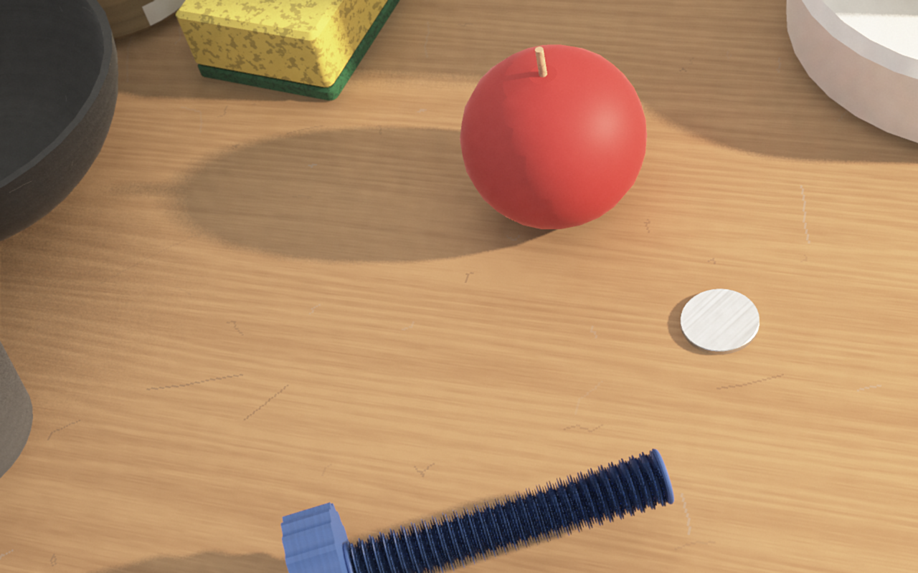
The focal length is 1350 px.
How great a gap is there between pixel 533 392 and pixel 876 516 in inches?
4.11

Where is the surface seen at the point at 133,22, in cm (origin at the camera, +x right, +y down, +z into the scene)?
(-13.0, -10.5, 53.5)

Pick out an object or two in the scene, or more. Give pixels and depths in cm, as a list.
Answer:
- coin [719, 321]: 40.9 cm

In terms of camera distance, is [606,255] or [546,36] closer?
[606,255]

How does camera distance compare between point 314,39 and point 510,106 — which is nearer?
point 510,106

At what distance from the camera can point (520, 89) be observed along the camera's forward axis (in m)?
0.411

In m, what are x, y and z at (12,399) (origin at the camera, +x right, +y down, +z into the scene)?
(-0.138, 0.035, 0.415)

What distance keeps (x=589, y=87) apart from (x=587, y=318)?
0.072m

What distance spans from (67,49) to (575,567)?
0.937ft

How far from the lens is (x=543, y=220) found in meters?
0.422

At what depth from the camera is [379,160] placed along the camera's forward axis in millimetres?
479

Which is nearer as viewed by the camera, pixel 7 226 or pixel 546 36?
pixel 7 226

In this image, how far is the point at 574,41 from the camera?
0.501m

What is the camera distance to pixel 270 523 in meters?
0.394

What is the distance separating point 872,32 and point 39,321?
0.291m

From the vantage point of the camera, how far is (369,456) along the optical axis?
0.402 metres

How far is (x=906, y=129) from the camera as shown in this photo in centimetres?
43.6

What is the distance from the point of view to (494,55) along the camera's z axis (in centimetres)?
50.3
